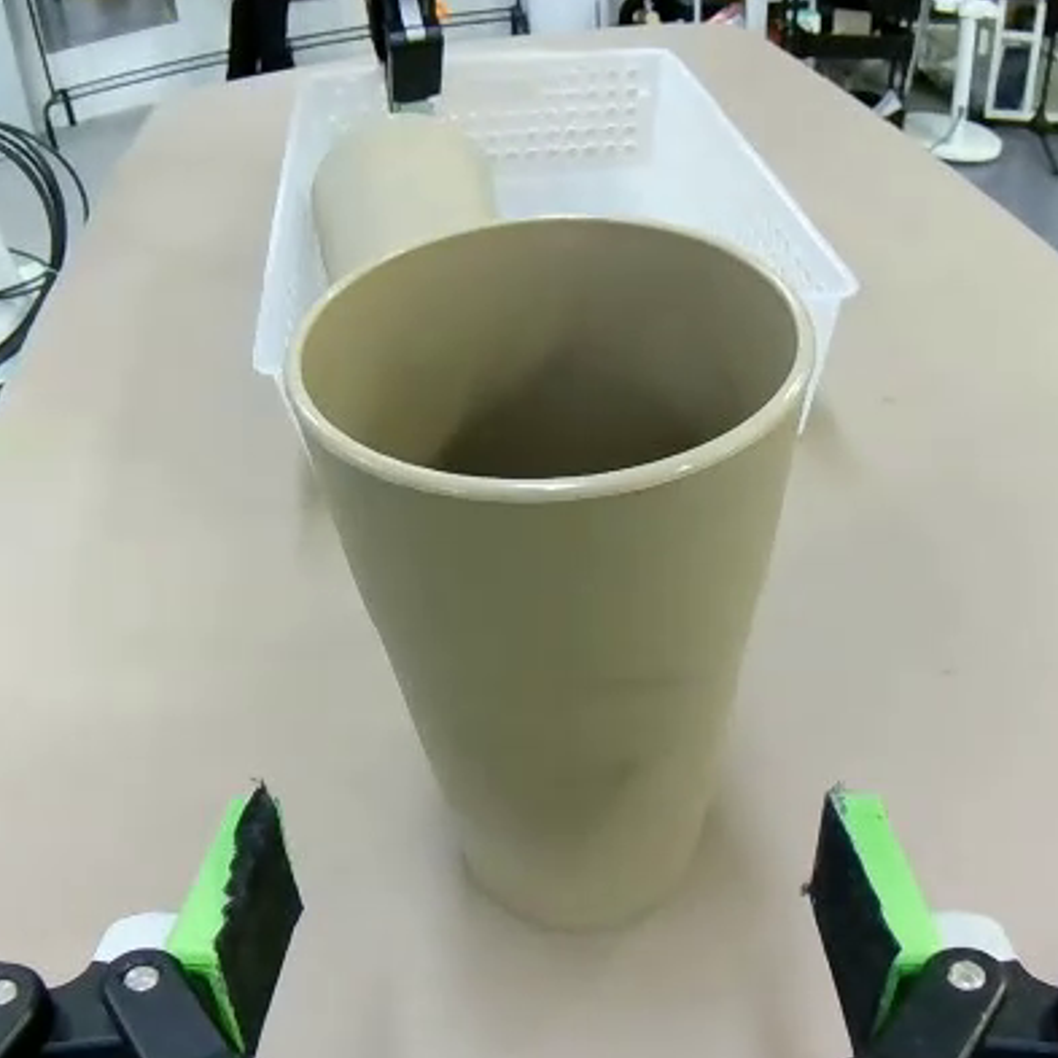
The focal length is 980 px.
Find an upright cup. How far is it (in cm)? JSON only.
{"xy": [550, 529], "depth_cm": 13.1}
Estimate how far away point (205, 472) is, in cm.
39.1
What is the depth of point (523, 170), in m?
0.562
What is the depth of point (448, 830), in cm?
26.5
